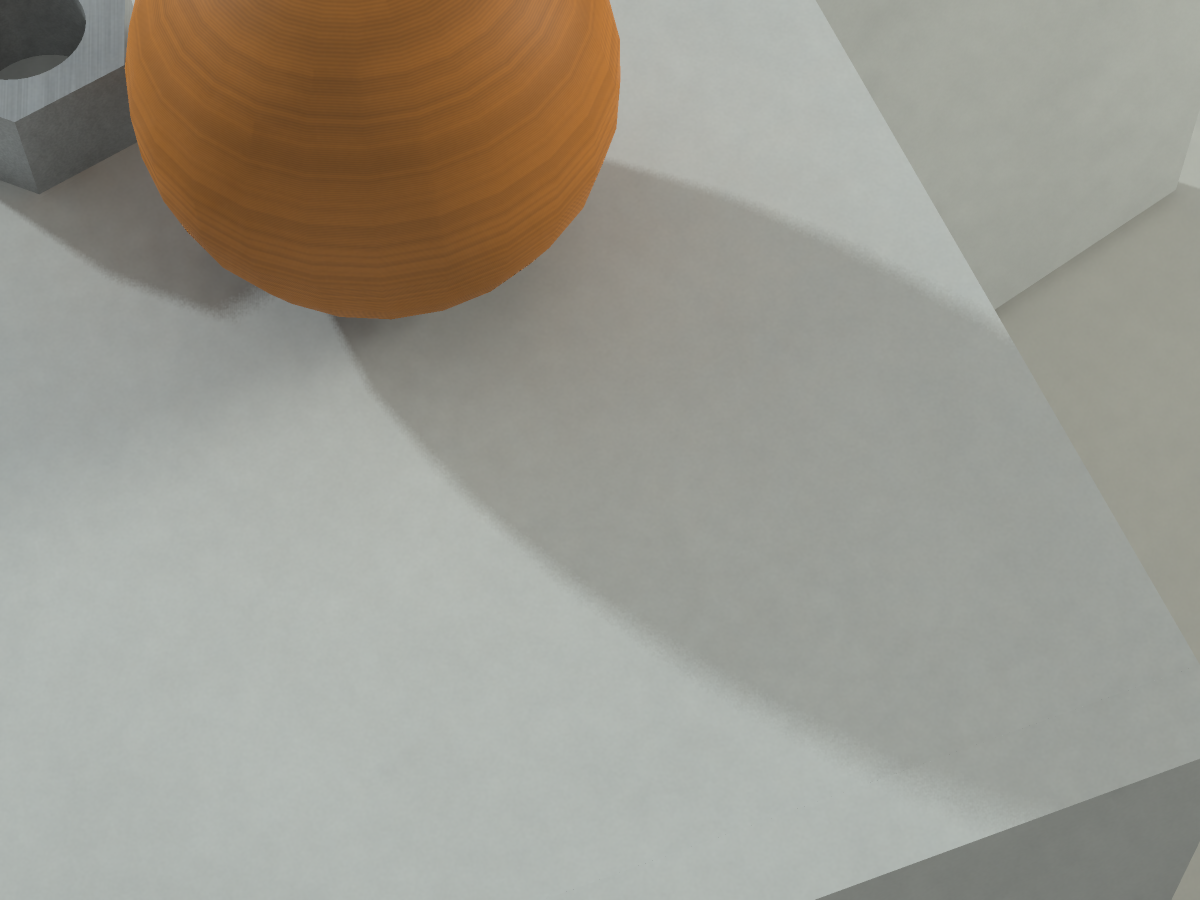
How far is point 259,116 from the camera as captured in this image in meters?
0.363

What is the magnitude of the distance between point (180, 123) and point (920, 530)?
0.137 metres

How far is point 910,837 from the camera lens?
0.363m

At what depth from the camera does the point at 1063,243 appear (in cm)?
93.5

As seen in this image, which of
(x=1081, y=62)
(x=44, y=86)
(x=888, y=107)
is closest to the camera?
(x=44, y=86)

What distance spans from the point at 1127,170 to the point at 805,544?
573 millimetres

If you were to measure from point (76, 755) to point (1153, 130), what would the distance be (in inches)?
25.15

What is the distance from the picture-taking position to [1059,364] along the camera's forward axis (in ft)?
3.041

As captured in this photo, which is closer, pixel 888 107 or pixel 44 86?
pixel 44 86

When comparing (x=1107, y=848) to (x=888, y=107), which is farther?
(x=888, y=107)

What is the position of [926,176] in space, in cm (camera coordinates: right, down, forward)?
(11.3, -9.4, 82.0)

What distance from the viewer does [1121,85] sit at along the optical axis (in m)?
0.868

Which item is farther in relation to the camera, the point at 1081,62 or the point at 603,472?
the point at 1081,62

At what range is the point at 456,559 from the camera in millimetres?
392

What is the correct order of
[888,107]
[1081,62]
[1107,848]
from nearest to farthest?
[1107,848], [888,107], [1081,62]

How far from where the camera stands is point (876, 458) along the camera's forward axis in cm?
40.1

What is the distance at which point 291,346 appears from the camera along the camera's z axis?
0.416 metres

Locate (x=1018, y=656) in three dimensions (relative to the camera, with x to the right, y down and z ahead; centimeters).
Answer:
(6.7, 3.3, 38.0)

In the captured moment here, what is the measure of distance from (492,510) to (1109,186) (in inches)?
22.89

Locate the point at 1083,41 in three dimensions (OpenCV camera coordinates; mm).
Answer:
(168, -142, 824)

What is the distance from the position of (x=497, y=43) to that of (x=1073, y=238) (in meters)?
0.608

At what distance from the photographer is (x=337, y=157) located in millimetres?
363

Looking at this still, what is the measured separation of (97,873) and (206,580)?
0.173 ft
